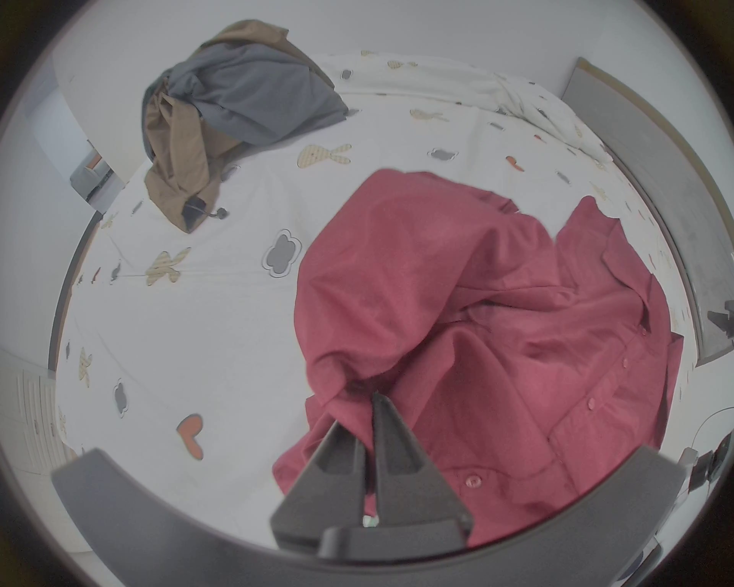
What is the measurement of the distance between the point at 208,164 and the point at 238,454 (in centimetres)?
36.9

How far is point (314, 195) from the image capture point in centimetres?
21.4

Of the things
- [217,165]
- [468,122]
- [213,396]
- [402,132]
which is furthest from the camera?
[468,122]

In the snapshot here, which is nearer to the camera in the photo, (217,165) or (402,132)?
(217,165)

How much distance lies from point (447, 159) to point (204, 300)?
35.3 centimetres

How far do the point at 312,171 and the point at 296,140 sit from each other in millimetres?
117

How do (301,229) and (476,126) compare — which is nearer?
(301,229)

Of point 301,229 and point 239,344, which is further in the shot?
point 301,229

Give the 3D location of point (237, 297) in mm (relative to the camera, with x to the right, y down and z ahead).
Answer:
(-122, 3, 167)

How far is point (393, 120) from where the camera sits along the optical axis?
30.0cm

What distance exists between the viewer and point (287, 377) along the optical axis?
140mm

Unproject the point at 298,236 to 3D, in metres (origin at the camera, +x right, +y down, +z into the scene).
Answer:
(-0.069, -0.058, 0.190)

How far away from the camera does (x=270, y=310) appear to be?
161 mm

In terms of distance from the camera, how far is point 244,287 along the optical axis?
170 mm

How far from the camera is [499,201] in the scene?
0.403ft

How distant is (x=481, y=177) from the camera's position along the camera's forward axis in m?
0.23

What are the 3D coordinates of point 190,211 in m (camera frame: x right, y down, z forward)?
(-0.231, -0.108, 0.194)

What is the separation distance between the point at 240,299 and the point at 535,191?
0.41 m

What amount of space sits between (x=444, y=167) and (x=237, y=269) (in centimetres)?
28.6

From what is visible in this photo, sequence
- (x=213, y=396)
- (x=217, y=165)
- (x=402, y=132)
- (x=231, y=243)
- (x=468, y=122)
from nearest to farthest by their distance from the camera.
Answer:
(x=213, y=396), (x=231, y=243), (x=217, y=165), (x=402, y=132), (x=468, y=122)

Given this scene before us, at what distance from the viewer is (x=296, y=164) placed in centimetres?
24.4

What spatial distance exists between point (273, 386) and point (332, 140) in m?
0.34

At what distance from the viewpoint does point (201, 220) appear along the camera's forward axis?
20.6 cm
